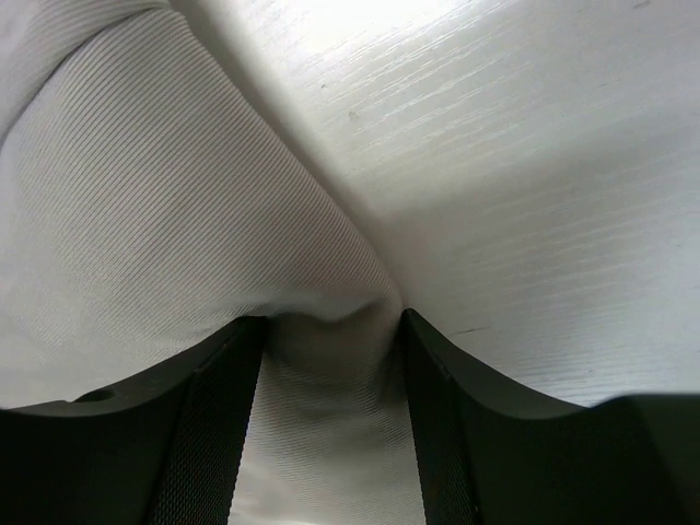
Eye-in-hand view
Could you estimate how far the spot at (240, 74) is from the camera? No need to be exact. approx. 112 millimeters
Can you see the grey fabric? yes
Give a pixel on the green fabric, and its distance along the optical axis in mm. no green fabric in this image
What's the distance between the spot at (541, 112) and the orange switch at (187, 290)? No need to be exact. no orange switch visible
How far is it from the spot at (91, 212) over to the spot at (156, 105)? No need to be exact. approx. 41 millimeters
